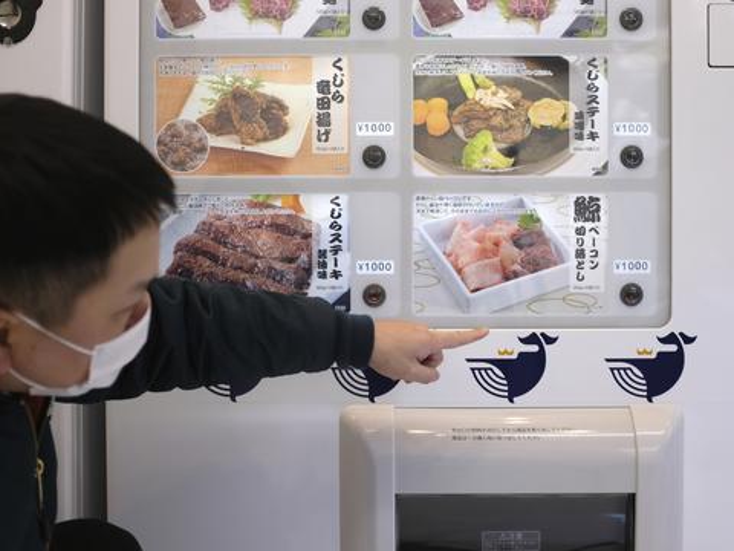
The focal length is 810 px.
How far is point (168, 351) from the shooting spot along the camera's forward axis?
108cm

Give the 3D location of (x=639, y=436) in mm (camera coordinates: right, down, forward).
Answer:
(392, 232, 1142)

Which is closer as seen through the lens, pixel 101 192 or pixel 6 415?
pixel 101 192

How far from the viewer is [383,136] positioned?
3.98ft

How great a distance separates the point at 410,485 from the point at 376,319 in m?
0.25

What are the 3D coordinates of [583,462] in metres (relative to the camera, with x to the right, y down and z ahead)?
(0.31, 0.27, 1.15)

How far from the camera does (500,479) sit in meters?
1.16

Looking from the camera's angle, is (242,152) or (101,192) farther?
(242,152)

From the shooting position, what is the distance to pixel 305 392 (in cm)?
122

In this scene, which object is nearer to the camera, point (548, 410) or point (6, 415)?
point (6, 415)

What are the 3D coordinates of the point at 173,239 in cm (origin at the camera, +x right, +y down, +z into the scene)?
(-29, -5, 124)

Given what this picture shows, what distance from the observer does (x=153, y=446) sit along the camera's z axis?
4.03 ft

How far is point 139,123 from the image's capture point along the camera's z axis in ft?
4.06

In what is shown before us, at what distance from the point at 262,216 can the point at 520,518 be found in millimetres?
601

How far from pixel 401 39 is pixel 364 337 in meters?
0.46

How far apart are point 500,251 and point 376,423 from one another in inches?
12.3

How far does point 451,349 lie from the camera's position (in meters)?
1.19

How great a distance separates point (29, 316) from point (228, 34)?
1.93 feet

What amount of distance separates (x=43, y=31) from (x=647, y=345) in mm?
1002

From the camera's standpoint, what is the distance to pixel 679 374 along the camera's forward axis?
1.18 metres

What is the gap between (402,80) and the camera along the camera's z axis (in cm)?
121

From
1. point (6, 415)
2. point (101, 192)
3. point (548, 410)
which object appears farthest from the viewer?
point (548, 410)

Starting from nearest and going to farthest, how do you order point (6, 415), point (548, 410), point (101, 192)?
1. point (101, 192)
2. point (6, 415)
3. point (548, 410)
